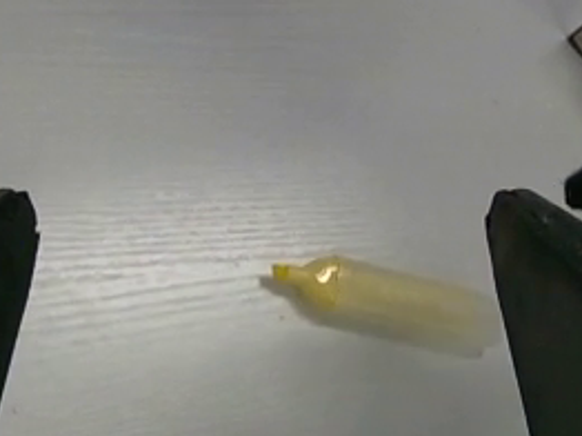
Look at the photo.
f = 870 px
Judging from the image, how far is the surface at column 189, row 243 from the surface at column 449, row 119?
149 mm
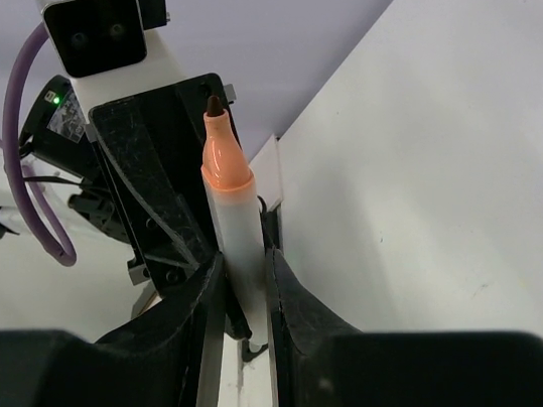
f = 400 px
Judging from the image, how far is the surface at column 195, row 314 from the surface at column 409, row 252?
258 mm
